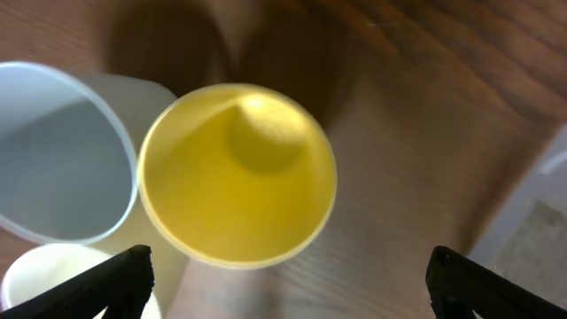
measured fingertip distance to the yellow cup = 10 cm
